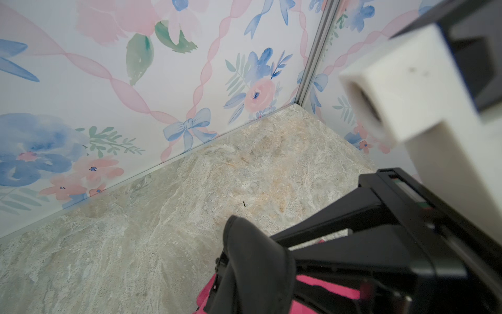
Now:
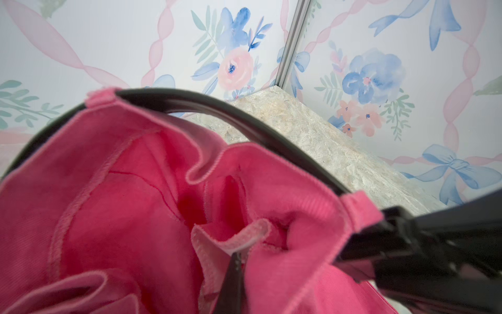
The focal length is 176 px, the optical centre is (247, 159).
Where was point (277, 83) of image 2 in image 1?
[297, 101]
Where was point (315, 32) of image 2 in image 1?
[333, 58]
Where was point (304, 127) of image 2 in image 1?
[321, 145]
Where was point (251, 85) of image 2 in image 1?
[273, 105]
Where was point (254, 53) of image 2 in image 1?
[275, 80]
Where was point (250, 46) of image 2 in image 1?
[272, 75]
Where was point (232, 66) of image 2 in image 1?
[256, 93]
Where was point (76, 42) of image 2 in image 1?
[147, 97]
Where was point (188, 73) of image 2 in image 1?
[220, 104]
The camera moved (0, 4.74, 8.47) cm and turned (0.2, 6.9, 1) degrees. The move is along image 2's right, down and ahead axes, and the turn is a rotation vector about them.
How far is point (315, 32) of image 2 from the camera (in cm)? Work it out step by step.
Match in image 1: (333, 58)
Lens distortion: small, but non-square pixels can throw off triangulation
Depth by eye ~ 57.5 cm
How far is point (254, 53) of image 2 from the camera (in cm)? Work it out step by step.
Match in image 1: (275, 80)
Lens distortion: small, but non-square pixels can throw off triangulation
Depth by eye ~ 55.2 cm
